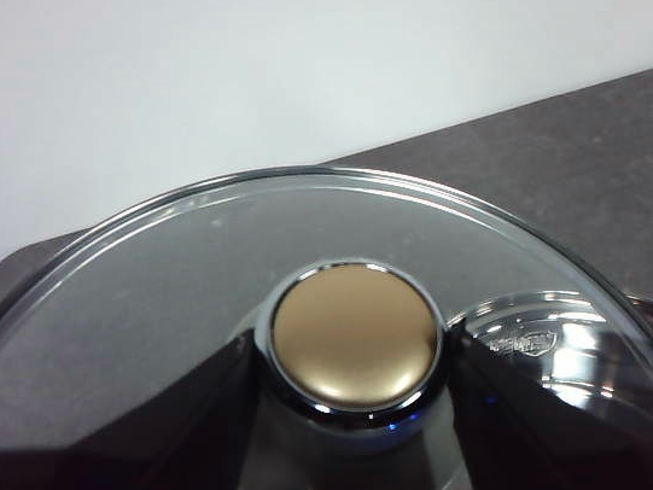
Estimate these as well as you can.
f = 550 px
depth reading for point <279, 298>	12.6 cm.
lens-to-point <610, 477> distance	6.2 cm.
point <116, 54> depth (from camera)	63.7 cm.
